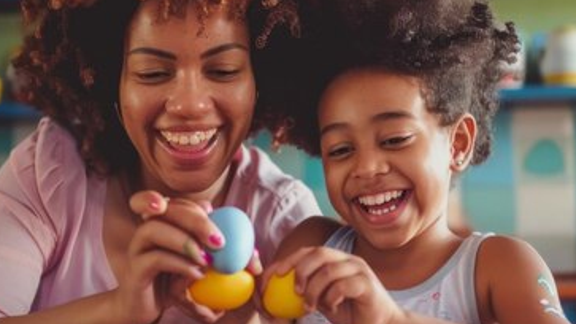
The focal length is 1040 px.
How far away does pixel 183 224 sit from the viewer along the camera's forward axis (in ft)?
2.93

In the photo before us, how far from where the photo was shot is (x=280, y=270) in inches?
36.7

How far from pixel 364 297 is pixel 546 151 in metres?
2.86

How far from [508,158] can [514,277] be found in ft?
8.25

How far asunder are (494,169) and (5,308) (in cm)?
276

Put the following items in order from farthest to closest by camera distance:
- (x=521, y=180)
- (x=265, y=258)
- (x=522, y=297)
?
(x=521, y=180) > (x=265, y=258) > (x=522, y=297)

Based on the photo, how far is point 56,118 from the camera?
1.47 metres

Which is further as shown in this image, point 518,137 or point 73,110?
point 518,137

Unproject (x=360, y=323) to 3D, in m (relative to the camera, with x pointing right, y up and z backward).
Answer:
(0.07, -0.15, -0.96)

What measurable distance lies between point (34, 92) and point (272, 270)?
663 mm

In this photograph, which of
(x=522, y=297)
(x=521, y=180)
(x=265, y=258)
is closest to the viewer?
(x=522, y=297)

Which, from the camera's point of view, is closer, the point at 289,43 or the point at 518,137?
the point at 289,43

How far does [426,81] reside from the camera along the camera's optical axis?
4.34 feet

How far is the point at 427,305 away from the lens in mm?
1275

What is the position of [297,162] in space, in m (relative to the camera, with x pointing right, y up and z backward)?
(0.03, 0.00, -3.73)

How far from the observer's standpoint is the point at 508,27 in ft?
4.79

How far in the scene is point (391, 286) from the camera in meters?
1.33

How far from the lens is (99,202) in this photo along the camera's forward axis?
1.38 m

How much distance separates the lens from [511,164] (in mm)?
3683

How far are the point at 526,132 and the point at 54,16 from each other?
102 inches

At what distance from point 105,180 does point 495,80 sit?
1.86ft

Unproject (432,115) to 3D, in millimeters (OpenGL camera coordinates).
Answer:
(183, 60, -1325)

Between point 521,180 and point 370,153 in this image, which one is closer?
point 370,153
